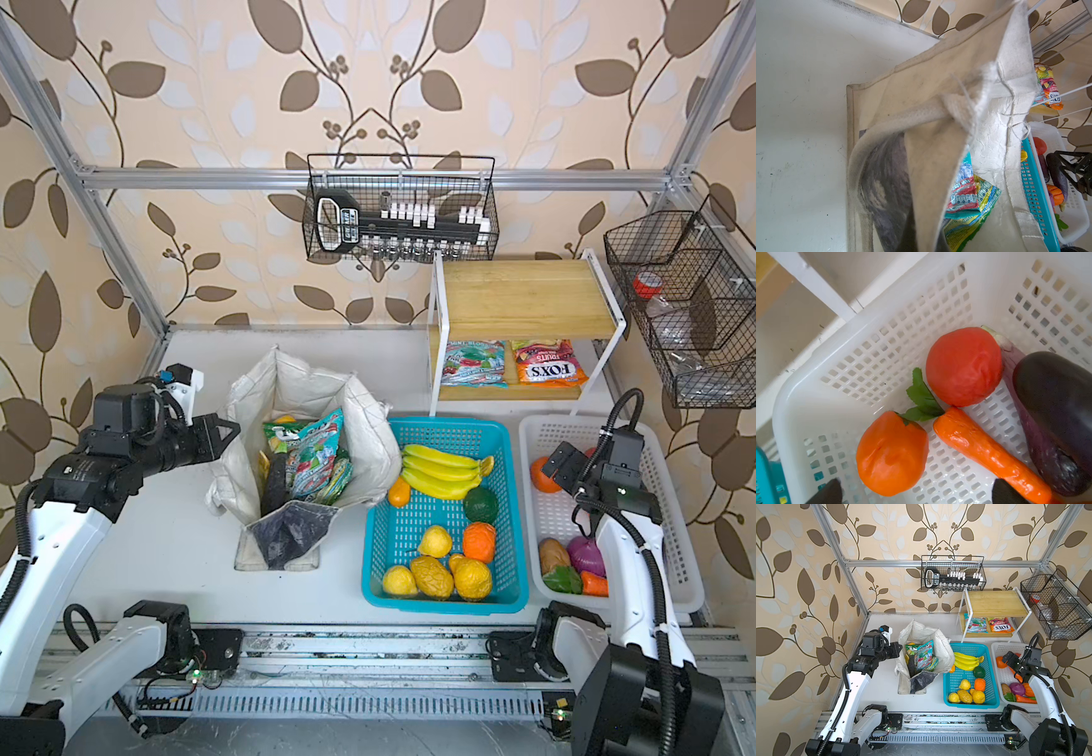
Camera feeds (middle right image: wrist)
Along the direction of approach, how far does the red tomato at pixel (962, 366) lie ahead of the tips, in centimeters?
About 7.9cm.
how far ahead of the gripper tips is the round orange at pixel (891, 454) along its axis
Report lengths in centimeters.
About 4.9cm.
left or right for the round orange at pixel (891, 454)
Left.
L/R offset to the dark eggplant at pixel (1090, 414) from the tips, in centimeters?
10.7cm to the right.
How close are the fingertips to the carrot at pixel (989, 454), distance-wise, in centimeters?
About 10.1cm.
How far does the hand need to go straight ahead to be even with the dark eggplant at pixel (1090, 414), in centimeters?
About 2.5cm.
